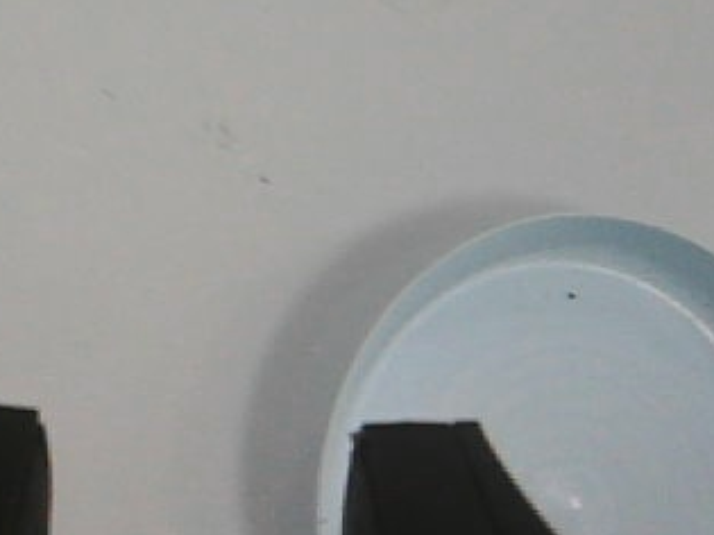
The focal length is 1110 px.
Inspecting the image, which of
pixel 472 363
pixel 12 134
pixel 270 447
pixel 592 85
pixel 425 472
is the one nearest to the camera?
pixel 425 472

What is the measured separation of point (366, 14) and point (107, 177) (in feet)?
0.320

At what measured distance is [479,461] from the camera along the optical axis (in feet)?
0.360

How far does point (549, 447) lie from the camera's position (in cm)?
36.0

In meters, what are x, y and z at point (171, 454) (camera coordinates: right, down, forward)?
(-0.052, 0.053, 0.310)

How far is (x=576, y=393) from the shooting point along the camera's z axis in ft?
1.200

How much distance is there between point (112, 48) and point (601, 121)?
0.165m

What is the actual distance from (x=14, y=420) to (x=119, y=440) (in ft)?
0.654

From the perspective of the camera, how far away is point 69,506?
0.977 ft

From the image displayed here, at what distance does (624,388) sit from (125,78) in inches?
7.39

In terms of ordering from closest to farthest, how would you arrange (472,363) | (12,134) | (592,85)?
1. (12,134)
2. (472,363)
3. (592,85)

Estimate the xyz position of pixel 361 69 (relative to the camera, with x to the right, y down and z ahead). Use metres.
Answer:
(0.001, -0.061, 0.343)

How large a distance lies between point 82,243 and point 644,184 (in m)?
0.189

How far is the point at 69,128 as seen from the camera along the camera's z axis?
30.4 cm

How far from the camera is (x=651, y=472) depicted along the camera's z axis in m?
0.376

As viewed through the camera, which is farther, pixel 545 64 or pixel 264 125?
pixel 545 64

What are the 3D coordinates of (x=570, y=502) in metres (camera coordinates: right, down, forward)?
(0.066, 0.073, 0.362)

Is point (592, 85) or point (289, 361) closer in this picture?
point (289, 361)

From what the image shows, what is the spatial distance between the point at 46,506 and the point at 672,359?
0.990ft

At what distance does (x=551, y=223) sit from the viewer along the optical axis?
0.360m

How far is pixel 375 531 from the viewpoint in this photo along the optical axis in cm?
9.9

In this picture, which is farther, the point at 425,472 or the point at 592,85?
the point at 592,85

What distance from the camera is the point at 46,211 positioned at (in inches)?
11.82
